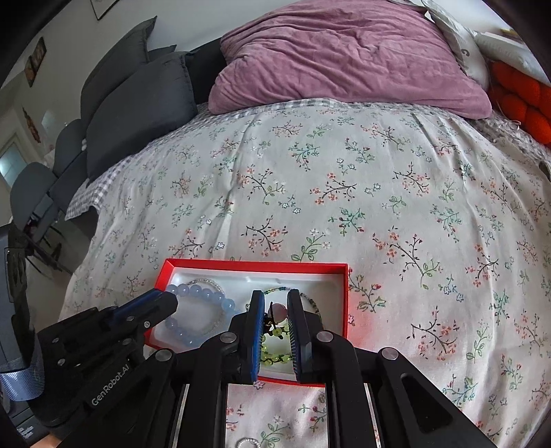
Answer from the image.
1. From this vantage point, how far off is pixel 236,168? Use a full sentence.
Relative to the camera, pixel 236,168 sits at a depth of 31.6 centimeters.
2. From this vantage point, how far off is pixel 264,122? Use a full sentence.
Relative to the camera, pixel 264,122 sits at a depth of 35.9 centimeters.
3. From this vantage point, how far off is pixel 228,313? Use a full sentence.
Relative to the camera, pixel 228,313 sits at a depth of 17.1 centimeters.
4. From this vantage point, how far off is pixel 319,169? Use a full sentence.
Relative to the camera, pixel 319,169 sits at a depth of 27.8 centimeters.
